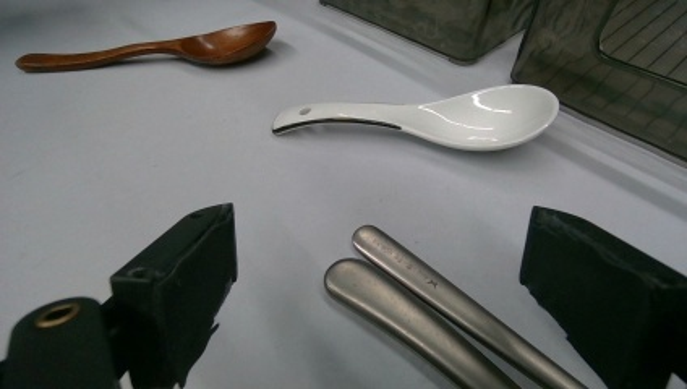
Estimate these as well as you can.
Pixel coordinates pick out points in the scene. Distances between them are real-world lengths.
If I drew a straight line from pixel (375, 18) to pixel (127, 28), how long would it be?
19.9 centimeters
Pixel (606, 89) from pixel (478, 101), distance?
5.7 centimeters
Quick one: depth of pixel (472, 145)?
15.6 centimeters
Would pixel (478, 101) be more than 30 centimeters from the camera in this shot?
no
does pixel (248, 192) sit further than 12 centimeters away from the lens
yes
